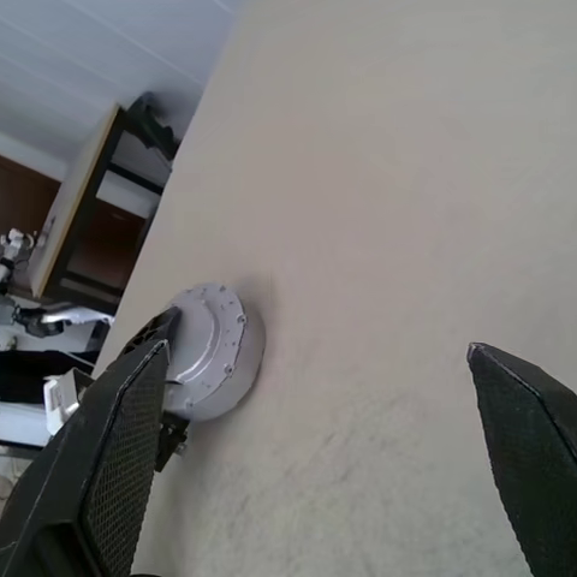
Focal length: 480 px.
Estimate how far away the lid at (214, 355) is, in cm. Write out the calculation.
Real size ≈ 8.7 cm
Endpoints: (211, 418), (219, 284)
Apparent size = √((219 − 211)² + (418 − 284)²) = 134 px
Distance = focal length × real size ÷ apparent size = 480 × 8.7 ÷ 134 = 31.2 cm
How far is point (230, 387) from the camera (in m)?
0.288
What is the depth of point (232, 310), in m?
0.305
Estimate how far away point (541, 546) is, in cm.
7.6
